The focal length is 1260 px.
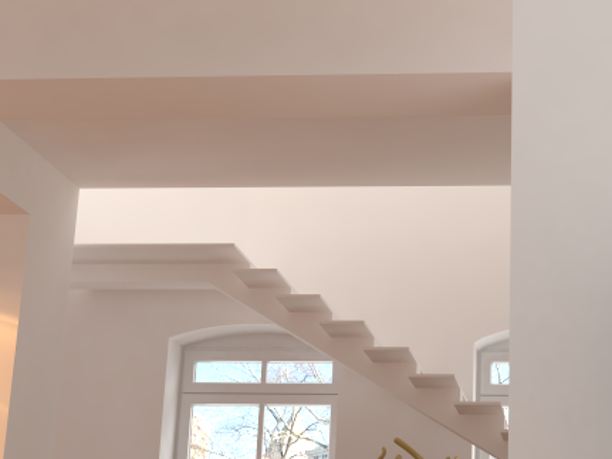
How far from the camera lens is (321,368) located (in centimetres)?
1148

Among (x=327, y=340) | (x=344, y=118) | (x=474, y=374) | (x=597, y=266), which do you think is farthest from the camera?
(x=474, y=374)

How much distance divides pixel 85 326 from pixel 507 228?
129 inches

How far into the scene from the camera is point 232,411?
11.5 metres

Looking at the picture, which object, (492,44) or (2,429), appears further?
(2,429)

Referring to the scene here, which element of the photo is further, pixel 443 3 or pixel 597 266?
pixel 443 3

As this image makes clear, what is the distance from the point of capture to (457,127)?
7.22 meters

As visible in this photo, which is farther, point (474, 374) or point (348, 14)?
point (474, 374)

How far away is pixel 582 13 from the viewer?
2840 millimetres

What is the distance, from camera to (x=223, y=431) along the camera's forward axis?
37.7ft

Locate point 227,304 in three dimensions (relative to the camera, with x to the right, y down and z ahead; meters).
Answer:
(-0.58, 0.57, 9.60)

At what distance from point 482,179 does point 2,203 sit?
9.66 feet

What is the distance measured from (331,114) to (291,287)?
2949mm

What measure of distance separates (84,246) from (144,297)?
1121 mm

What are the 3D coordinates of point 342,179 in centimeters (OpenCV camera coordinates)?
(24, -32, 825)

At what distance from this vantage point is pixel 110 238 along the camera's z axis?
391 inches

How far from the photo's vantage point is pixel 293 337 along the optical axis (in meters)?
9.79

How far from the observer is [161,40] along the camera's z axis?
19.1 ft

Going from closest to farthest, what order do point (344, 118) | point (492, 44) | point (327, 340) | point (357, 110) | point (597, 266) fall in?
point (597, 266), point (492, 44), point (357, 110), point (344, 118), point (327, 340)

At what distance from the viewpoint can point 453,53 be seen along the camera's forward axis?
5.54 meters

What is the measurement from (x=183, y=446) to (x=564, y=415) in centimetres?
736

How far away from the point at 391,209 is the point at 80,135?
8.89 ft

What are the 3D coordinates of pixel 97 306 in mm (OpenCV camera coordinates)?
(-1565, 585, 9804)
